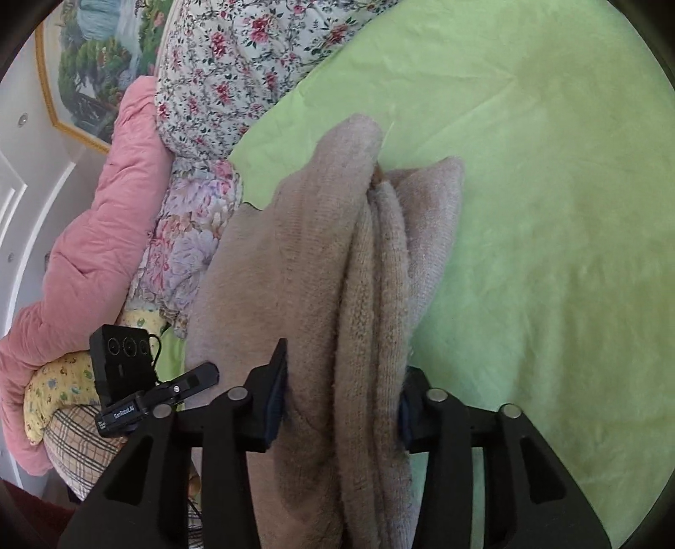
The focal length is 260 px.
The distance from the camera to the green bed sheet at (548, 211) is 9 cm.
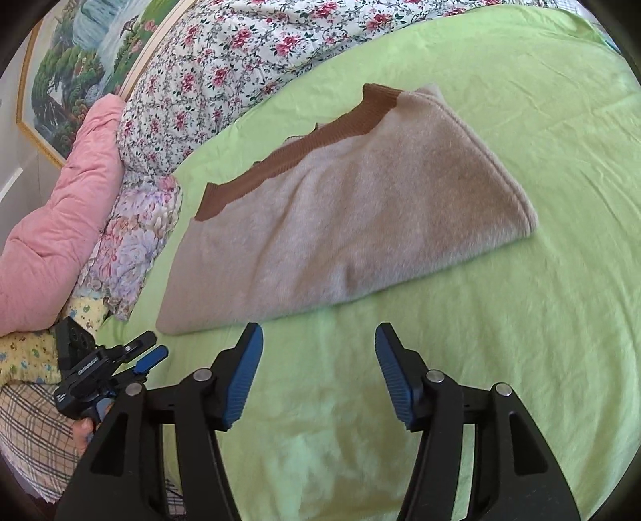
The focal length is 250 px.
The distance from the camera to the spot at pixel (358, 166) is 21 cm.
